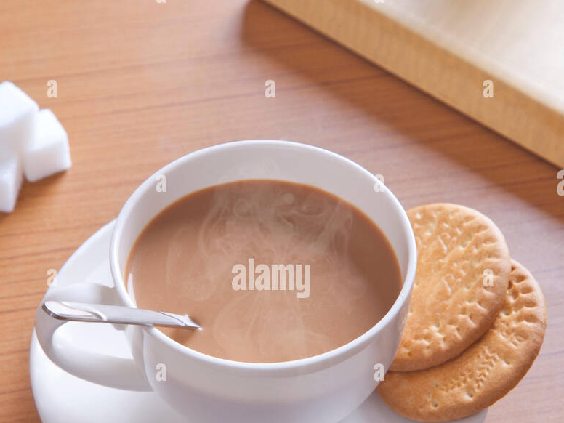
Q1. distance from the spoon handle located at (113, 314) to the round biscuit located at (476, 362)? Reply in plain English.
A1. distance from the spoon handle located at (113, 314) to the round biscuit located at (476, 362) is roughly 11.7 centimeters

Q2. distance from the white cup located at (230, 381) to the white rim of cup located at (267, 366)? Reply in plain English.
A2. distance from the white cup located at (230, 381) to the white rim of cup located at (267, 366) is roughly 1.3 centimeters

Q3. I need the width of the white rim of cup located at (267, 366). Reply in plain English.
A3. The breadth of the white rim of cup located at (267, 366) is about 8.9 centimeters.

